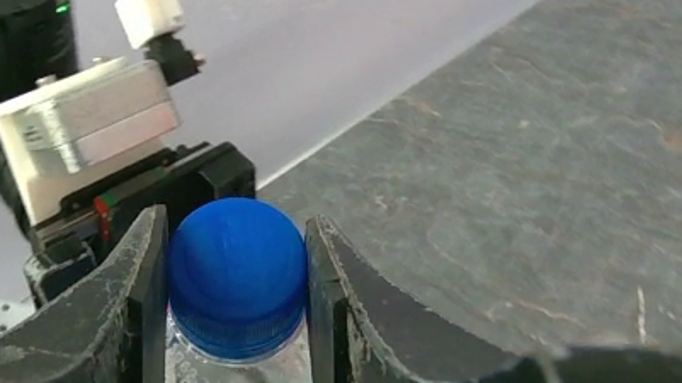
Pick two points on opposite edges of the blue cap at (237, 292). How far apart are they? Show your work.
True size ~ 3.3 cm
Edge pixels: (237, 198), (237, 358)
Size in pixels = 358 - 198 = 160 px
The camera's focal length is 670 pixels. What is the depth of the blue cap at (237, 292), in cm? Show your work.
Distance from the camera = focal length * true size / size in pixels = 670 * 3.3 / 160 = 13.8 cm
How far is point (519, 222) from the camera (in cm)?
53.6
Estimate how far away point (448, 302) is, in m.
0.519
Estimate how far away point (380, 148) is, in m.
0.691
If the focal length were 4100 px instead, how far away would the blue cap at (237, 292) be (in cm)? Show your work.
Distance from the camera = focal length * true size / size in pixels = 4100 * 3.3 / 160 = 84.6 cm
